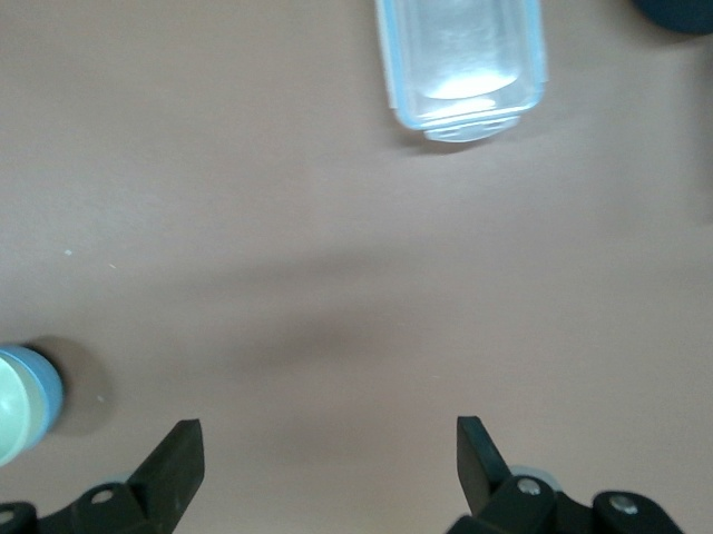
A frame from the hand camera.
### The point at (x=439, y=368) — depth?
510mm

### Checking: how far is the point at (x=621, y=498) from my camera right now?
96mm

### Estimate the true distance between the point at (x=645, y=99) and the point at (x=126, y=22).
572mm

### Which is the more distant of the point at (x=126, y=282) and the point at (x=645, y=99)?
the point at (x=126, y=282)

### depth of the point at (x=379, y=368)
518mm

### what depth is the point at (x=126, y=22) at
481mm

